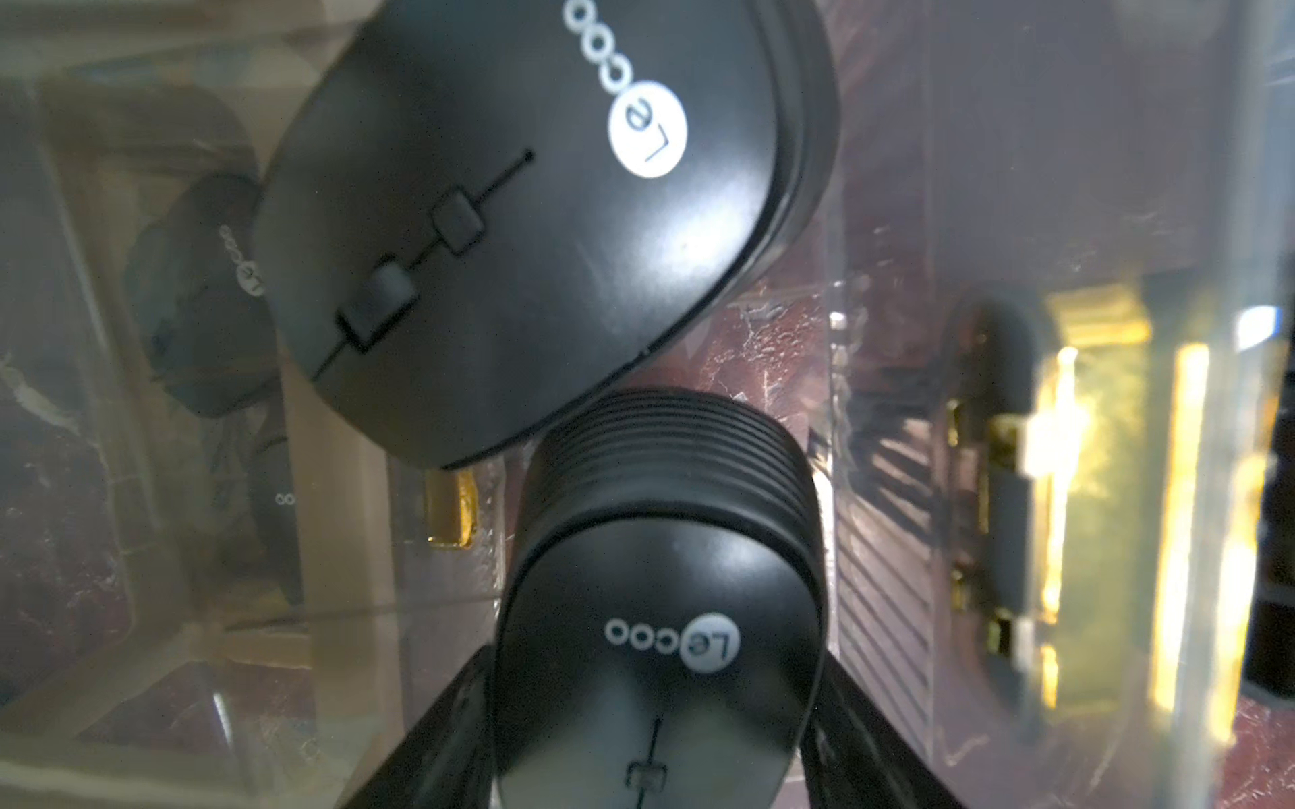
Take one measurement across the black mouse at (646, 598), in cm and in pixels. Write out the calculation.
Actual size ≈ 5.3 cm
Edge pixels: (504, 598), (824, 598)
Size in pixels = 824 - 504 = 320 px
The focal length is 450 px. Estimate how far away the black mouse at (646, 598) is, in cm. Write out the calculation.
Depth = focal length * actual size / size in pixels = 450 * 5.3 / 320 = 7.5 cm
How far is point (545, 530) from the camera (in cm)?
7.3
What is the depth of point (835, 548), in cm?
18.8
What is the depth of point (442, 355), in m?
0.070
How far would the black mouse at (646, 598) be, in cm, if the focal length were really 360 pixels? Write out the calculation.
Depth = focal length * actual size / size in pixels = 360 * 5.3 / 320 = 6.0 cm
